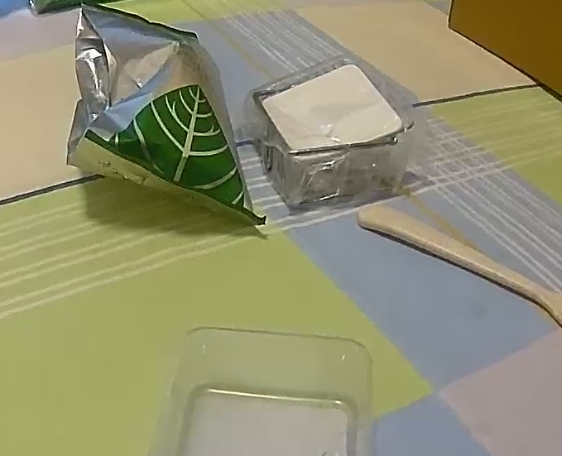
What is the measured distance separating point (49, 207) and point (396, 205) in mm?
155

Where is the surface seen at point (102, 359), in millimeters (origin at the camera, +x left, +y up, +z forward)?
(59, -42, 194)

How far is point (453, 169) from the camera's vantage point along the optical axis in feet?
1.013

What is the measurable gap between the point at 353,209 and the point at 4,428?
0.170 meters

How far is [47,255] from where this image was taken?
233 mm

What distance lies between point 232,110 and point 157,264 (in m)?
0.131

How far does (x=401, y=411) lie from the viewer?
0.186m

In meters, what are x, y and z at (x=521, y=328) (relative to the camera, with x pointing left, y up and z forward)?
(-0.092, -0.036, 0.221)

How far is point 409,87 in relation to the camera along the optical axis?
1.259 feet

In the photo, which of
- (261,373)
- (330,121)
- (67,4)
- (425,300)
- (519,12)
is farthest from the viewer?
(67,4)

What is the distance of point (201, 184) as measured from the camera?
0.249 meters

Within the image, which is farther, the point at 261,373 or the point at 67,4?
the point at 67,4

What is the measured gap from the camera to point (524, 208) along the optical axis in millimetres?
288

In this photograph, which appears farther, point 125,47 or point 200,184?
point 125,47

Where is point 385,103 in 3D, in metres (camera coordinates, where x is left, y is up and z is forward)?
(-0.048, 0.059, 0.281)

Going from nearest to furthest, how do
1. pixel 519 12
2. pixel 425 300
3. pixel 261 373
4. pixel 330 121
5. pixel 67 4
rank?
1. pixel 261 373
2. pixel 425 300
3. pixel 330 121
4. pixel 519 12
5. pixel 67 4

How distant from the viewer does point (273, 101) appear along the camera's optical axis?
11.53 inches

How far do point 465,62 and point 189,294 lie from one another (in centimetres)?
30.5

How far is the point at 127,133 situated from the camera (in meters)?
0.239

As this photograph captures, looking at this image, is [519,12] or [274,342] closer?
[274,342]

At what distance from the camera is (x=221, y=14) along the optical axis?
46.1 centimetres

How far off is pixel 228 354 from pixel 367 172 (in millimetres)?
112

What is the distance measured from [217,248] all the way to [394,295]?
71 mm
